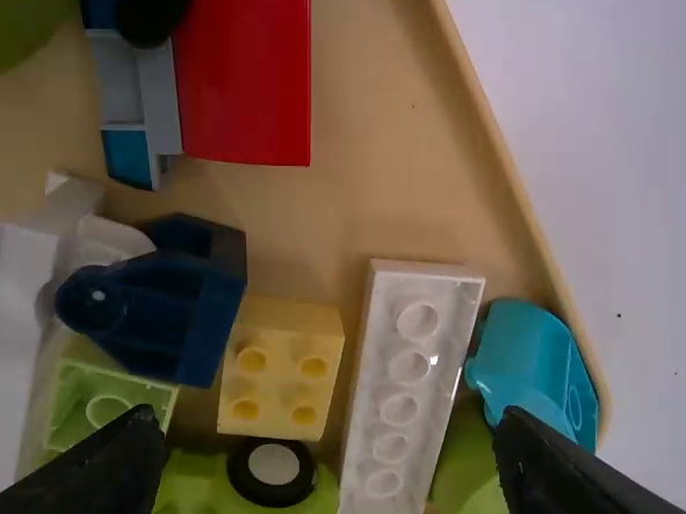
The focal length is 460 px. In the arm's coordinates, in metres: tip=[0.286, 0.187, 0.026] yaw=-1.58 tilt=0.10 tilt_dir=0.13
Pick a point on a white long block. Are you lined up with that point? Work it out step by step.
White long block: at (408, 385)
Where the gripper would land: (328, 346)
Error right in the picture ≈ 0.025 m
Error up in the picture ≈ -0.021 m
Picture right, in the arm's axes = (cos(yaw), sin(yaw)) = (cos(-1.58), sin(-1.58)) = (-0.009, -1.000)
Picture up, in the arm's axes = (-sin(yaw), cos(yaw)) = (1.000, -0.009)
Move = error right × picture right + error up × picture up = 0.025 × (-0.009, -1.000) + (-0.021) × (1.000, -0.009) = (-0.021, -0.025) m
New position = tip + move = (0.286, 0.187) + (-0.021, -0.025) = (0.265, 0.162) m
Distance to move = √((-0.021)² + (-0.025)²) = 0.033 m
Lined up (within 0.02 m)? 0.033 ≥ 0.02, so no
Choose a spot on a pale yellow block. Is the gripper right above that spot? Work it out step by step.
Pale yellow block: at (280, 368)
Where the gripper would land: (328, 346)
Error right in the picture ≈ -0.014 m
Error up in the picture ≈ -0.007 m
Picture right, in the arm's axes = (cos(yaw), sin(yaw)) = (cos(-1.58), sin(-1.58)) = (-0.009, -1.000)
Picture up, in the arm's axes = (-sin(yaw), cos(yaw)) = (1.000, -0.009)
Move = error right × picture right + error up × picture up = -0.014 × (-0.009, -1.000) + (-0.007) × (1.000, -0.009) = (-0.007, 0.014) m
New position = tip + move = (0.286, 0.187) + (-0.007, 0.014) = (0.279, 0.201) m
Distance to move = √((-0.007)² + 0.014²) = 0.016 m
Lined up (within 0.02 m)? 0.016 < 0.02, so yes
